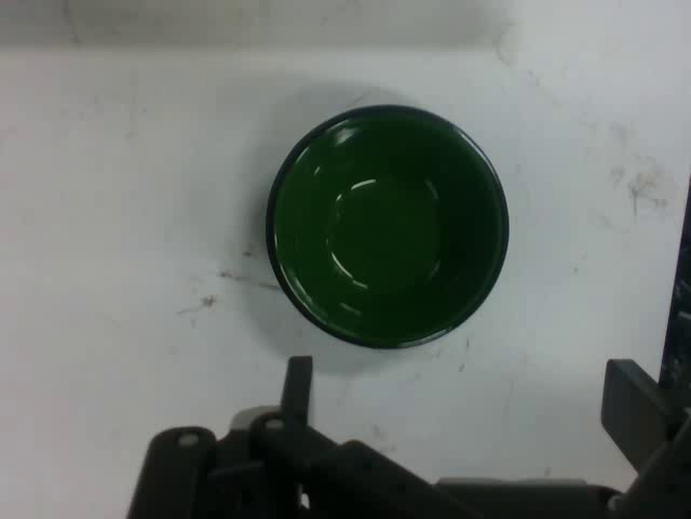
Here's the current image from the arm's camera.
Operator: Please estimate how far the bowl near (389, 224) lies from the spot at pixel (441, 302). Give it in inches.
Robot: Roughly 2.7 inches.
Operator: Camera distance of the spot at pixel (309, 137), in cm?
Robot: About 41.8 centimeters from the camera.
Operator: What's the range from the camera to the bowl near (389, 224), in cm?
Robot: It's 47.3 centimeters away.
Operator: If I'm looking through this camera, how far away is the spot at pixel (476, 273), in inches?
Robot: I'd say 17.4 inches.
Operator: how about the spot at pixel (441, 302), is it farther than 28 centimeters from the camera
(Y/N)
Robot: Y
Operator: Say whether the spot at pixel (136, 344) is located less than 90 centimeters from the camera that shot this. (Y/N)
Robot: Y
